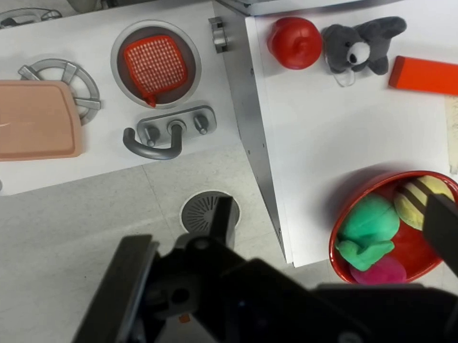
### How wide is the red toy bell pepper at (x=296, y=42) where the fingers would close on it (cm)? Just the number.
3.8

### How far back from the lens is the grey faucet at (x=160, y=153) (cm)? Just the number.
57.0

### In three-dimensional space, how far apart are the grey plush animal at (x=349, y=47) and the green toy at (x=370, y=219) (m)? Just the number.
0.173

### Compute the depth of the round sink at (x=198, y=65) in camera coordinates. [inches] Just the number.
26.4

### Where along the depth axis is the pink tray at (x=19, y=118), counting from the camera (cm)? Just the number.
62.0

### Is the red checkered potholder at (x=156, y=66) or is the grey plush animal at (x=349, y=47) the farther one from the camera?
red checkered potholder

